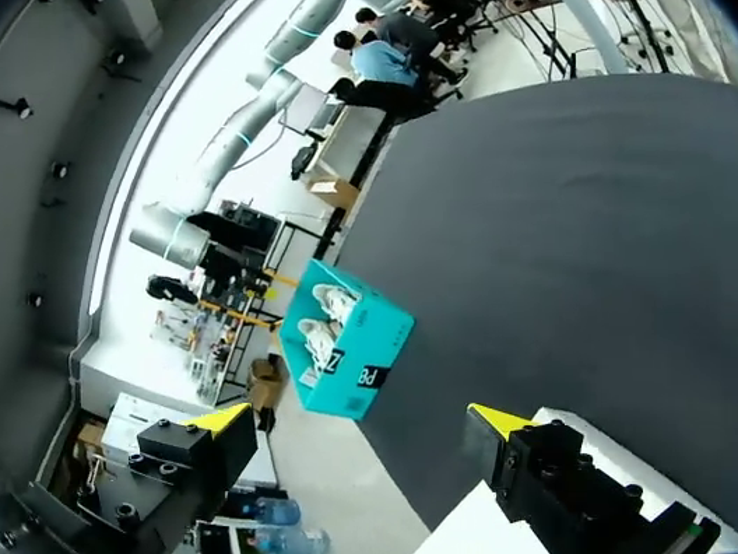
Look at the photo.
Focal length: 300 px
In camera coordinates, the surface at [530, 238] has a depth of 0.47 meters.
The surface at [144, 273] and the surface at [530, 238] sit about 3.70 meters from each other.
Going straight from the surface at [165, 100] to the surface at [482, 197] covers 3.21 meters.
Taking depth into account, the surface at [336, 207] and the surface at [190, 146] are 1.89 meters apart.
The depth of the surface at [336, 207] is 3.35 meters.
